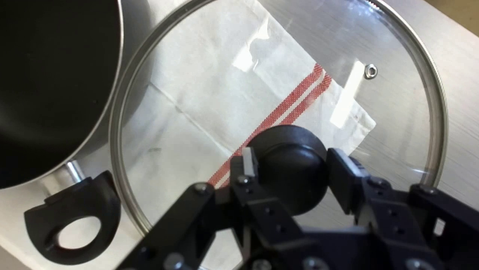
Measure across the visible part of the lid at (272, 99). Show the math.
Physical size ≈ 23.4 cm
Edges: (110, 126), (436, 72)
Size in pixels = √((436 − 110)² + (126 − 72)²) = 330 px
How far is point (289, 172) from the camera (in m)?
0.160
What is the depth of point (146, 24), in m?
0.281
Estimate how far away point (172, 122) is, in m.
0.303
